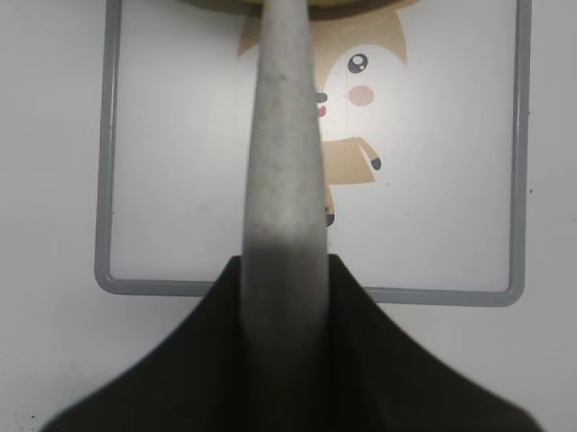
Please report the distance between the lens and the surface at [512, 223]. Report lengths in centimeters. Estimated at 23.3 centimeters.
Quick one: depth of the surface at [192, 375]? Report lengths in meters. About 0.068 meters from the camera.
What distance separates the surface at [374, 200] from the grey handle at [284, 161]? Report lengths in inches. Estimated: 6.0 inches.
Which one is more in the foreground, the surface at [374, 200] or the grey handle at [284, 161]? The grey handle at [284, 161] is nearer.
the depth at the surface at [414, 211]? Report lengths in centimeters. Maybe 23.5 centimeters.
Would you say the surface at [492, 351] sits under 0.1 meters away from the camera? Nope.
